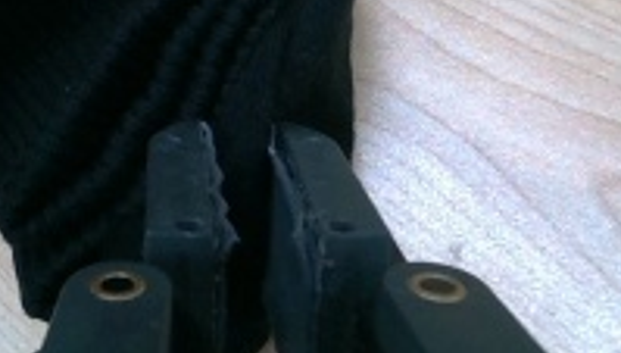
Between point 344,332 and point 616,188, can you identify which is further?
point 616,188

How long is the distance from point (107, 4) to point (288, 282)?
0.053 meters

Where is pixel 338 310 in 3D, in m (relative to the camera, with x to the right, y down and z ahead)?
(0.002, 0.013, 0.068)

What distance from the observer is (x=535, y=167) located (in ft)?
0.417

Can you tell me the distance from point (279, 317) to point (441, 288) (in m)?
0.024

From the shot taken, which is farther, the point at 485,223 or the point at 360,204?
the point at 485,223

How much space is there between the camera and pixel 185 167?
7.8cm

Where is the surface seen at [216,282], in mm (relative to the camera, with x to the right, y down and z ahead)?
(-9, 10, 65)

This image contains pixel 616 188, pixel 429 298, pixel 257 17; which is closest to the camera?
pixel 429 298

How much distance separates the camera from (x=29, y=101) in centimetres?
10.2

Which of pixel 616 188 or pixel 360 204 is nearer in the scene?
pixel 360 204

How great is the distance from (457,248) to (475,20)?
44mm

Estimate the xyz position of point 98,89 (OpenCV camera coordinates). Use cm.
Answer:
(-3.0, -1.3, 9.4)

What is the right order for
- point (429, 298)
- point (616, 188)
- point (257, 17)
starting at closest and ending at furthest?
1. point (429, 298)
2. point (257, 17)
3. point (616, 188)

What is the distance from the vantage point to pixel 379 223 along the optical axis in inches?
2.74

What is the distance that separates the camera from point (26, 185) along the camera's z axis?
0.316 feet

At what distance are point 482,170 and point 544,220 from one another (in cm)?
1.3

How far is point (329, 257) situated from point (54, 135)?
0.050 m

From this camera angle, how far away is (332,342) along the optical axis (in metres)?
0.070

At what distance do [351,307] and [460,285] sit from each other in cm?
1.0

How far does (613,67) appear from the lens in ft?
0.428

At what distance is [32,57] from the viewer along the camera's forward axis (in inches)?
4.00

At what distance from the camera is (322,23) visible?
0.320 ft
